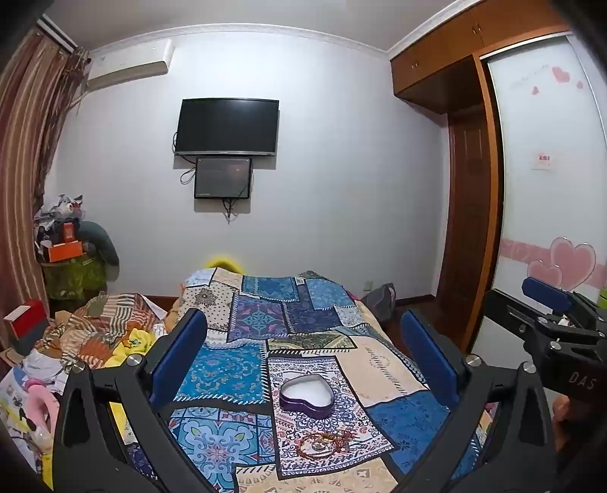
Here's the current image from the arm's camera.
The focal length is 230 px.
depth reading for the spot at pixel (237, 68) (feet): 4.6
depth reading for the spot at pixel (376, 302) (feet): 5.6
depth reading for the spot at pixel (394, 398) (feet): 1.2
